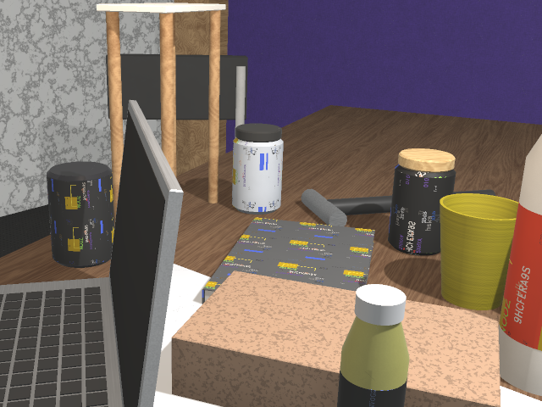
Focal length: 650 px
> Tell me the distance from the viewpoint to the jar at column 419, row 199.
79.4 centimetres.
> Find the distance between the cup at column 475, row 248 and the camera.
65.6 centimetres.
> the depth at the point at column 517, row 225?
53.8 centimetres.
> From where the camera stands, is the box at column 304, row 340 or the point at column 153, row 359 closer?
The point at column 153, row 359.
